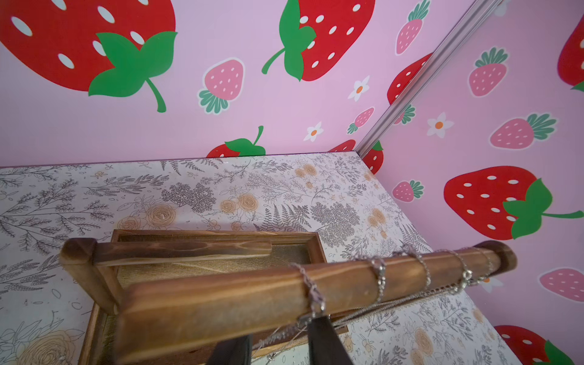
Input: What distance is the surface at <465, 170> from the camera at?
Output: Roughly 20.9 in
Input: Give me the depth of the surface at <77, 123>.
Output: Roughly 11.1 in
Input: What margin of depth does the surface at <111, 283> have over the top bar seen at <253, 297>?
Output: Roughly 4.5 in
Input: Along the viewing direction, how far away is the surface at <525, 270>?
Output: Roughly 18.5 in
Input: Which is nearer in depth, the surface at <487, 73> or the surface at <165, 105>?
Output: The surface at <165, 105>
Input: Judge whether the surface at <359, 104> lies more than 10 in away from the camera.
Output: Yes
